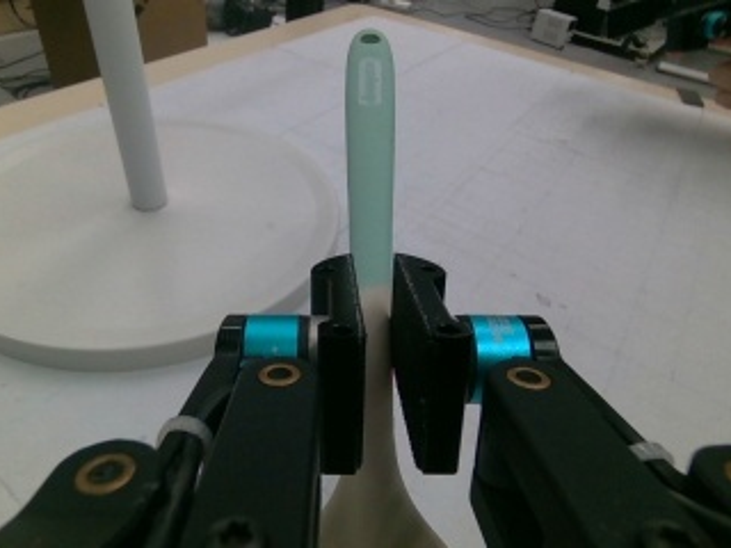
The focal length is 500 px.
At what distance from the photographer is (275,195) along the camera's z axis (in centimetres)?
28.2

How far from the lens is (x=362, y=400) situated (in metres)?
0.080

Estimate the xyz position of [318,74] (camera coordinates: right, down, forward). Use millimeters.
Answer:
(-44, -186, 460)

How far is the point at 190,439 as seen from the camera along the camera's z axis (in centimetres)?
6.1

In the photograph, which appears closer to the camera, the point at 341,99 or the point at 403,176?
the point at 403,176

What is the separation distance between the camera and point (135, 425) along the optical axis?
6.95 inches

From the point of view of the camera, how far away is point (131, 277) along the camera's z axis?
0.218 m

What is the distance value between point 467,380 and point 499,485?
0.015 meters

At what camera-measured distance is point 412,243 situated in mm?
283

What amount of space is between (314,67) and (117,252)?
31.5cm

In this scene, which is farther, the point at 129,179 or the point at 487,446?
the point at 129,179

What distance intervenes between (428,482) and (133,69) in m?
0.210

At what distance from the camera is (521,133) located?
0.416 m

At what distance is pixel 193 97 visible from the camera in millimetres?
390

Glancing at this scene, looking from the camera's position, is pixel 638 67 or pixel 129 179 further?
pixel 638 67

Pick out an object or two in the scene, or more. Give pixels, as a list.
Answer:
- spoon (371, 149)

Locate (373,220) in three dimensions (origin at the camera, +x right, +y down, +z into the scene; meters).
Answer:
(0.001, -0.011, 0.104)

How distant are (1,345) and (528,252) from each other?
26.4 cm
